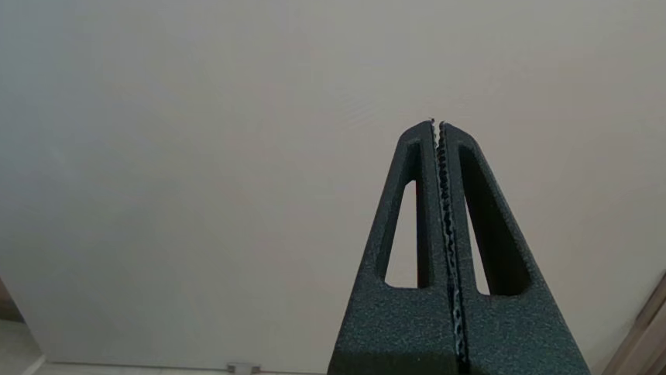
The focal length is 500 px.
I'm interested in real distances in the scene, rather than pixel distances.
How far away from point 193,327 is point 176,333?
3.6cm

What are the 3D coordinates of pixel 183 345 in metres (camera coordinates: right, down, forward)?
(-0.233, 0.248, 0.811)

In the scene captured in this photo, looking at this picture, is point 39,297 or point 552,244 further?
point 39,297

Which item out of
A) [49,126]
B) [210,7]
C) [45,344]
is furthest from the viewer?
[45,344]

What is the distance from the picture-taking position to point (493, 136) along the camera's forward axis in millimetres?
503

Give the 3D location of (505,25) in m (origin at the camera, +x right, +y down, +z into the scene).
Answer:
(0.157, -0.148, 0.427)

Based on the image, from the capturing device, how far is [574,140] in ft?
1.62

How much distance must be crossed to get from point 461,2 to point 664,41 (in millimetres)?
194

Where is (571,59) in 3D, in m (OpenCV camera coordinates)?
(0.226, -0.122, 0.438)

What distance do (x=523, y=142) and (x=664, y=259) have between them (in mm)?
280

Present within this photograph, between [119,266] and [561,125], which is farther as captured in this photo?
[119,266]

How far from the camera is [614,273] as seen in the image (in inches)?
24.31

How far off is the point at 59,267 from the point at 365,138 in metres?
0.48

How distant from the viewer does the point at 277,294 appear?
70.9cm

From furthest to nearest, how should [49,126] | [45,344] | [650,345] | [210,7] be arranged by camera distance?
1. [45,344]
2. [650,345]
3. [49,126]
4. [210,7]

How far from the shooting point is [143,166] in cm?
58.0

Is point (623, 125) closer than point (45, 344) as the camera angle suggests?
Yes

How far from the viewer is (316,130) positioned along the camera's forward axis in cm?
52.4

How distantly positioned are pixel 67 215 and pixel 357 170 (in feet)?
1.22

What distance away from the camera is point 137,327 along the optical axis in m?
0.79

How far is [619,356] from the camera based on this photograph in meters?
0.73

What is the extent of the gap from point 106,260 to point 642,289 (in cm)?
72.9

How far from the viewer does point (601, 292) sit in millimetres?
644
